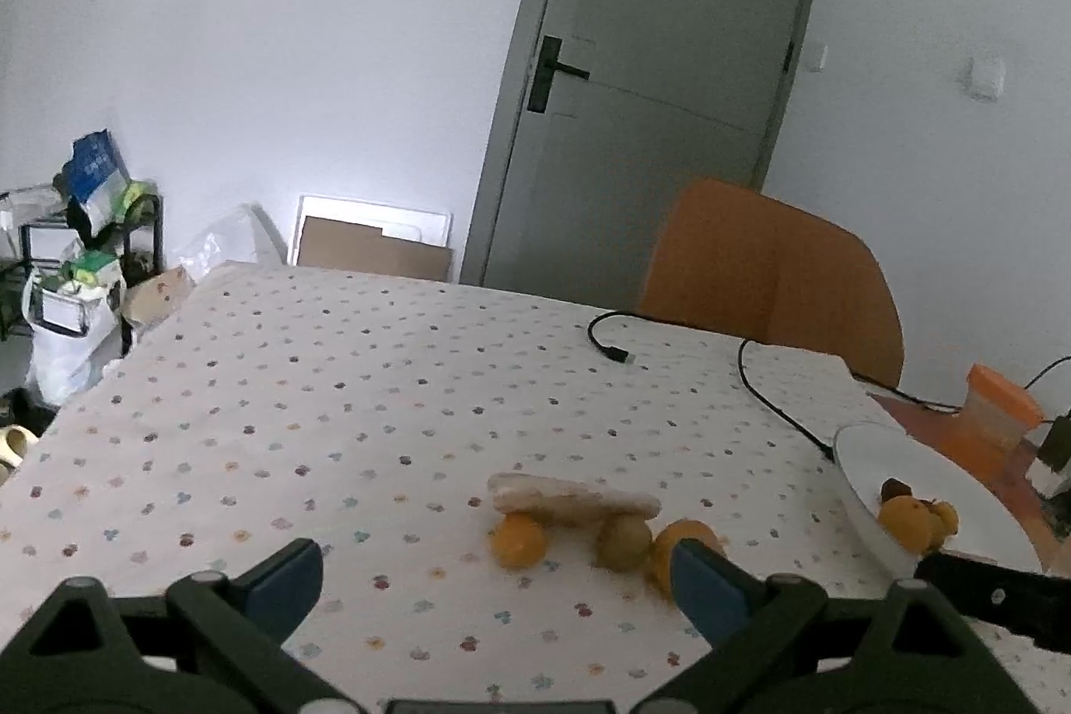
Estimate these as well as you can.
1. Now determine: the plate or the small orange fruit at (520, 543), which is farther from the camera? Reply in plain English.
The plate is farther.
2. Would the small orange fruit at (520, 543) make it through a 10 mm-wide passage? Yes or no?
No
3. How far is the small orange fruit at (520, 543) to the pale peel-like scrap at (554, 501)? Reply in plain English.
24 mm
